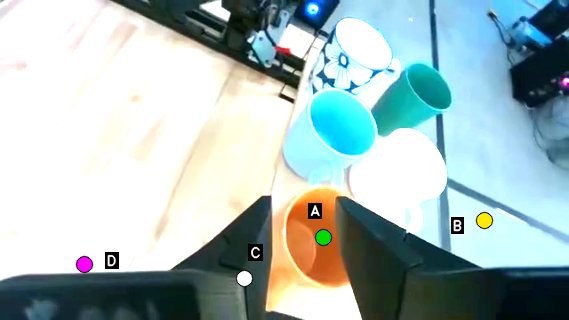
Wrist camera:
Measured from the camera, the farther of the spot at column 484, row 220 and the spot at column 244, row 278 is the spot at column 484, row 220.
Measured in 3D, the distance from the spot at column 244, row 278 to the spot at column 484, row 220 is 2375 mm.
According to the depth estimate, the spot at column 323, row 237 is 302 mm from the camera.
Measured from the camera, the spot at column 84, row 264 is 369 mm away.
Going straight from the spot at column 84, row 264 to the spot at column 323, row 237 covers 310 mm.
